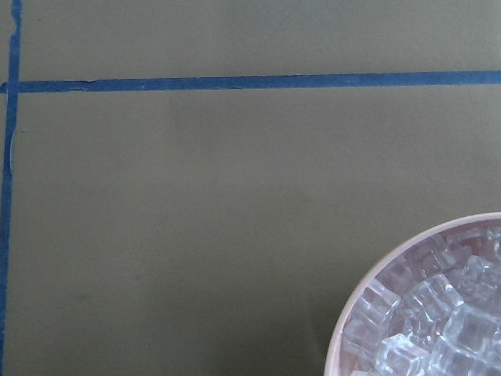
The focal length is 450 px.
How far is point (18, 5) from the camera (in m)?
0.39
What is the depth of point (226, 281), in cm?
35.1
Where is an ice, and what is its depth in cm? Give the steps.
Location: (401, 359)
Opposite edges: (377, 355), (424, 367)
Span in pixels = √((424 - 377)² + (367 - 355)²) = 49 px
Actual span ≈ 2.8 cm
Depth = focal length · actual span / span in pixels = 450 · 2.8 / 49 = 25.7 cm
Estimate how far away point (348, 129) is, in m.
0.35
